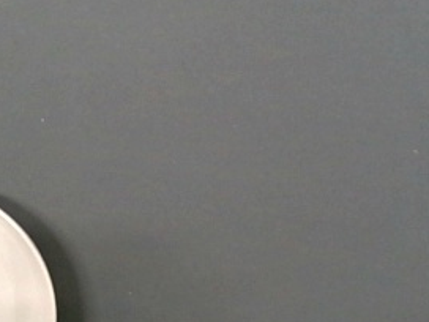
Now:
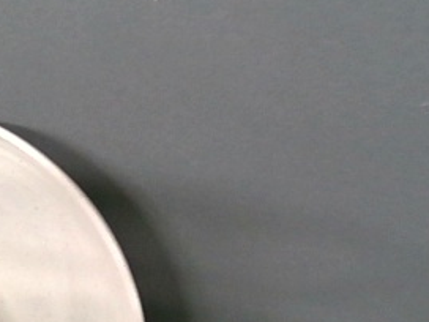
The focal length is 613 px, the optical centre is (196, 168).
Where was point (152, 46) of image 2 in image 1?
[41, 145]
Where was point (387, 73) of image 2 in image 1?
[154, 150]
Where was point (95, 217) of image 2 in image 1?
[20, 234]
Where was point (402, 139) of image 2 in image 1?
[166, 181]
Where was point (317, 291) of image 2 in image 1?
[137, 260]
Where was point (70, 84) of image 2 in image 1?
[1, 167]
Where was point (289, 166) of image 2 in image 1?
[115, 199]
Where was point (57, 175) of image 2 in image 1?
out of view
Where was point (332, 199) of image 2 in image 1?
[138, 213]
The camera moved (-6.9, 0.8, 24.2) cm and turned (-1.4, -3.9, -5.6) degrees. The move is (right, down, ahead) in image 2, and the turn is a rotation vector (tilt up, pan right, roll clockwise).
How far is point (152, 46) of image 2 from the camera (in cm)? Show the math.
Match in image 1: (41, 145)
Lens distortion: small
Without the rotation = (41, 145) rotated by (1.4, 3.9, 5.6) degrees = (88, 118)
Disparity in y = 118 - 46 = 72 px
Pixels from centre = 118 - 168 = -50 px
Depth = (focal length · move down - pixels from centre · move ahead) / disparity = (613 · 0.8 - (-50) · 24.2) / 72 = (490.4 - (-1210)) / 72 = 1700.4 / 72 = 23.6 cm
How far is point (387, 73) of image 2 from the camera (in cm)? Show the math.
Match in image 1: (154, 150)
Lens distortion: small
Without the rotation = (154, 150) rotated by (1.4, 3.9, 5.6) degrees = (198, 133)
Disparity in x = 198 - 387 = -189 px
Pixels from centre = 198 - 196 = 2 px
Depth = (focal length · move right - pixels from centre · move ahead) / disparity = (613 · (-6.9) - 2 · 24.2) / (-189) = (-4229.7 - 48.4) / (-189) = -4278.1 / (-189) = 22.6 cm
